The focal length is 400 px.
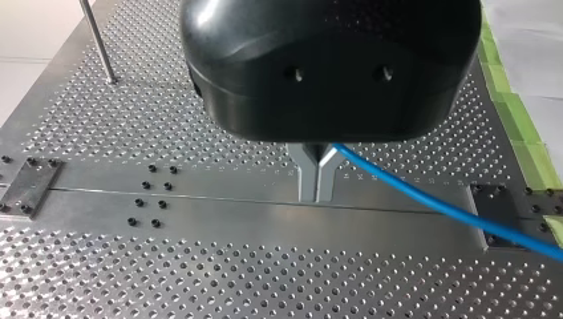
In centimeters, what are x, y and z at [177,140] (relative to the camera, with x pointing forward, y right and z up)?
(61.6, -16.6, 4.9)

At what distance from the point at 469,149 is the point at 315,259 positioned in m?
0.308

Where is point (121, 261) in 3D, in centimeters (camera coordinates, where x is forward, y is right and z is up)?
(48.2, -19.6, -10.6)

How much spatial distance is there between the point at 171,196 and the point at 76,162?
158 millimetres

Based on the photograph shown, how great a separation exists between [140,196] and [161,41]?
377 millimetres

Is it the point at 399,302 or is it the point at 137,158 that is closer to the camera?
the point at 399,302

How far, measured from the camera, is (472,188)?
1.840 feet

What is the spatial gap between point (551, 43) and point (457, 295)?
0.652 m

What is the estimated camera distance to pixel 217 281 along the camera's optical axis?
469 millimetres

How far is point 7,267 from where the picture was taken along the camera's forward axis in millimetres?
474

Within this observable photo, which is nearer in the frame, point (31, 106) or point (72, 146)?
point (72, 146)

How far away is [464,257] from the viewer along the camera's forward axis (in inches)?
19.52

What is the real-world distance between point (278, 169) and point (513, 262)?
0.322 m

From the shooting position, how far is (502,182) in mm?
574

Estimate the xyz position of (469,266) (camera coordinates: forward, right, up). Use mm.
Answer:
(488, 221, -114)

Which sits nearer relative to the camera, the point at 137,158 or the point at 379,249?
the point at 379,249

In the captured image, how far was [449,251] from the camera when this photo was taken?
50.1 cm

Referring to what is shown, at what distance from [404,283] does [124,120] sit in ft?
1.571

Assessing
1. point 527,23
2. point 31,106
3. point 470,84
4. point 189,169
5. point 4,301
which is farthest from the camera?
point 527,23

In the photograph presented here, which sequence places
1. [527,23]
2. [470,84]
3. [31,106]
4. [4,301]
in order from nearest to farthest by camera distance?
1. [4,301]
2. [31,106]
3. [470,84]
4. [527,23]

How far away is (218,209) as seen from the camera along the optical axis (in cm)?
53.4

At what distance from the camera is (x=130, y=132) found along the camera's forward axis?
625 millimetres

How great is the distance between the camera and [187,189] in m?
0.555
